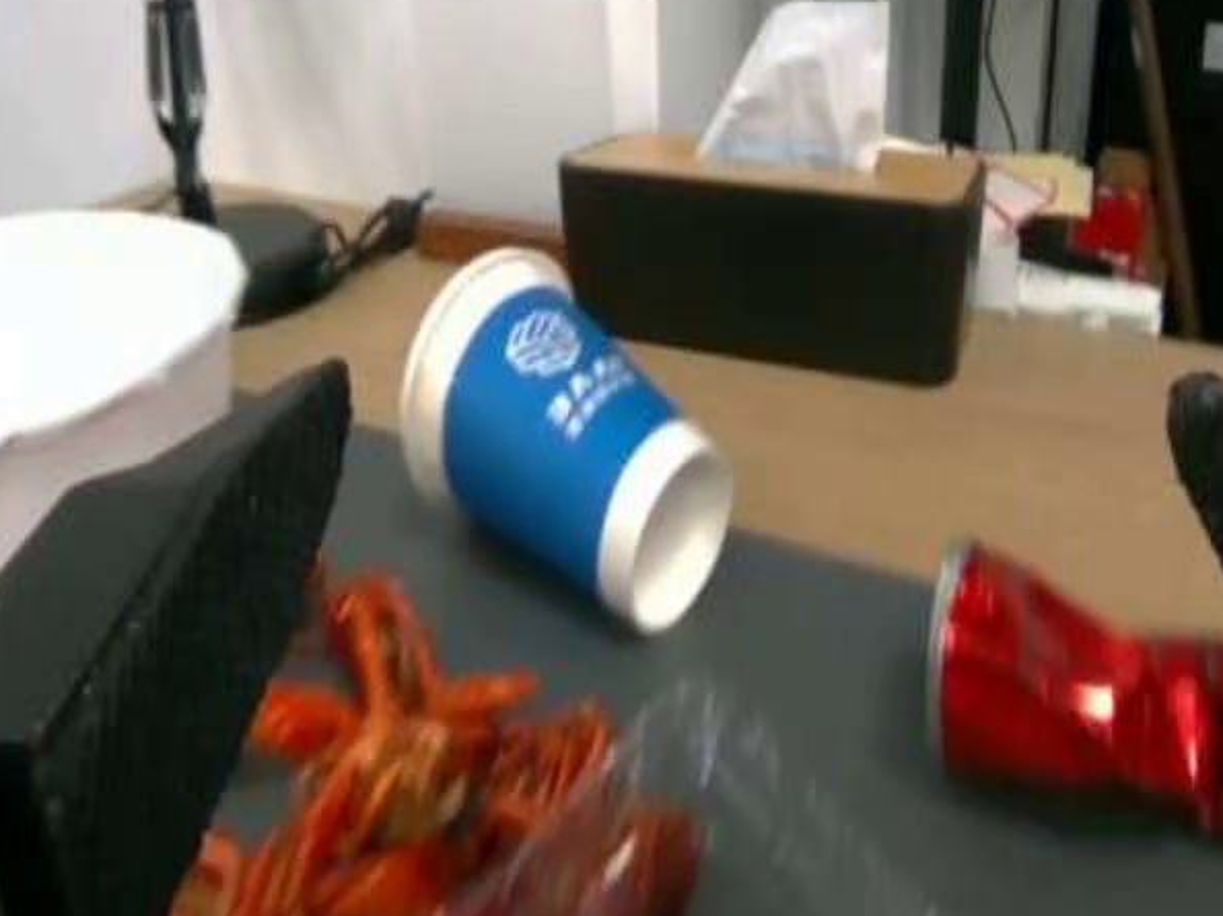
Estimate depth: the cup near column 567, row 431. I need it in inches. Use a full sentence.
In this image, the depth of the cup near column 567, row 431 is roughly 14.2 inches.

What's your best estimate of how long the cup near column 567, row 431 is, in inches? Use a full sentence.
Based on the photo, the length of the cup near column 567, row 431 is estimated at 5.2 inches.

